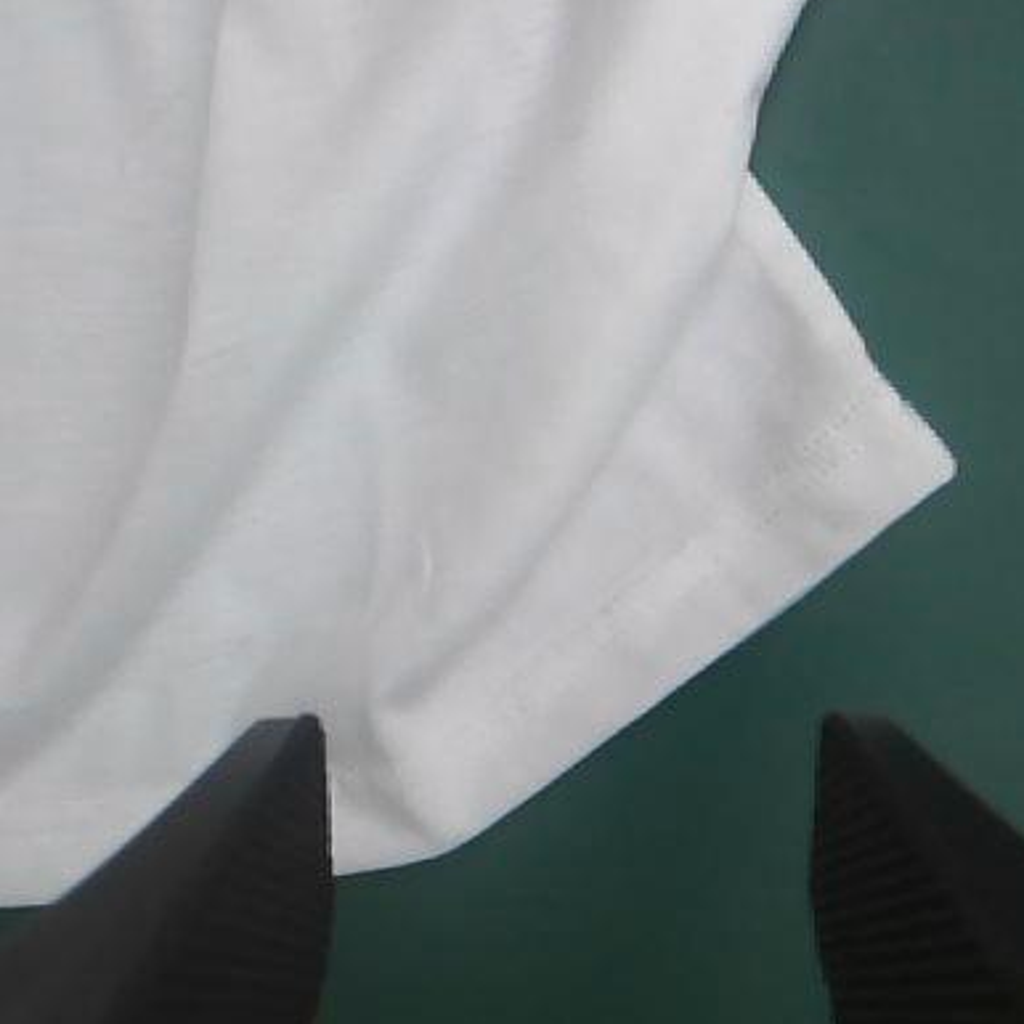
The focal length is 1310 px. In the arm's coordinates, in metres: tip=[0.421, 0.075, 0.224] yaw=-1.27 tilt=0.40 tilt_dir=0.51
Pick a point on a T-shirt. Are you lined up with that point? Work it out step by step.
T-shirt: at (263, 303)
Going straight down, the gripper lands at: (610, 653)
Error right in the picture ≈ -0.069 m
Error up in the picture ≈ 0.067 m
Picture right, in the arm's axes = (cos(yaw), sin(yaw)) = (cos(-1.27), sin(-1.27)) = (0.296, -0.955)
Picture up, in the arm's axes = (-sin(yaw), cos(yaw)) = (0.955, 0.296)
Move = error right × picture right + error up × picture up = -0.069 × (0.296, -0.955) + 0.067 × (0.955, 0.296) = (0.044, 0.086) m
Goal = tip + move = (0.421, 0.075) + (0.044, 0.086) = (0.465, 0.161) m
Length of the move = √(0.044² + 0.086²) = 0.097 m
Lined up (within 0.02 m)? 0.097 ≥ 0.02, so no
